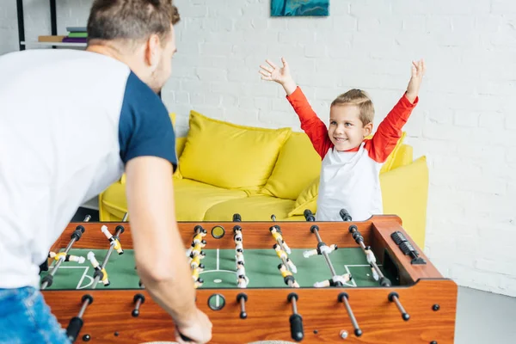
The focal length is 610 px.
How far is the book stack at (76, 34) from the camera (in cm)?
416.4
